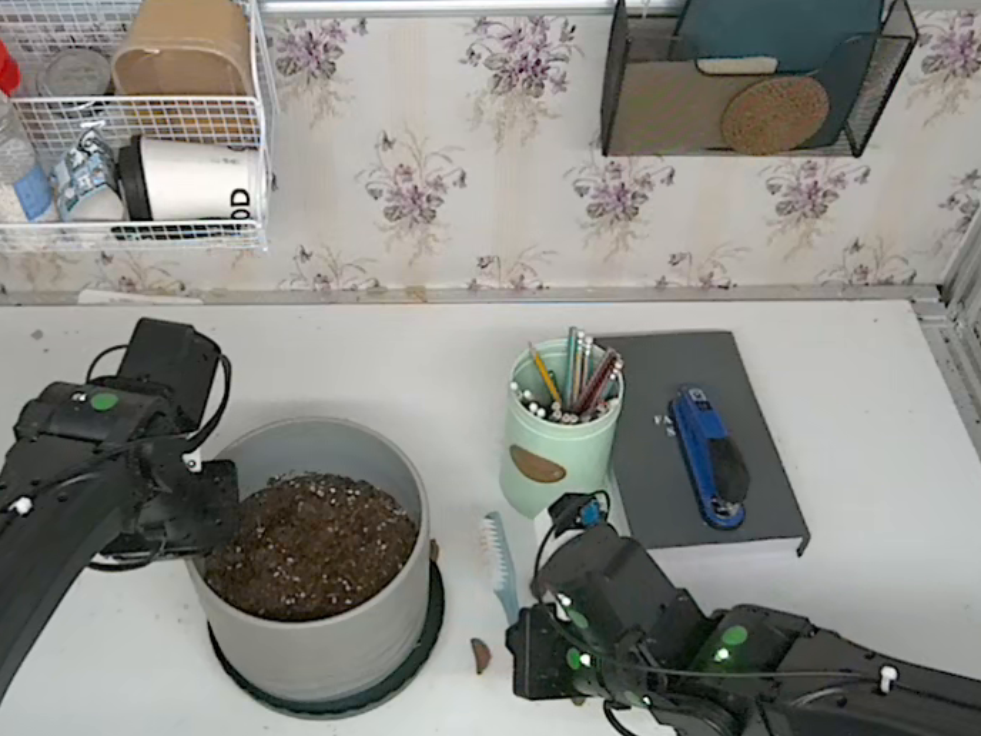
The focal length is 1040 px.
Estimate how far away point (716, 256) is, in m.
1.24
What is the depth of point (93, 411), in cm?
59.9
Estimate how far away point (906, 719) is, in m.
0.53
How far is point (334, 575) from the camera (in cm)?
88.3
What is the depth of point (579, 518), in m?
0.77
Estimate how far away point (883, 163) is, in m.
1.16
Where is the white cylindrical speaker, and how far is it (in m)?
(156, 180), 0.932 m
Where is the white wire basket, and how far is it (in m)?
(42, 131), 0.958 m
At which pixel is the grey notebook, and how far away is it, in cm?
(699, 465), 101.0 cm
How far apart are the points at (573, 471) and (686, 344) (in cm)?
25.7
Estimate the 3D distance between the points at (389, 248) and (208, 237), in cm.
30.2
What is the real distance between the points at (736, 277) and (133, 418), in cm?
87.8
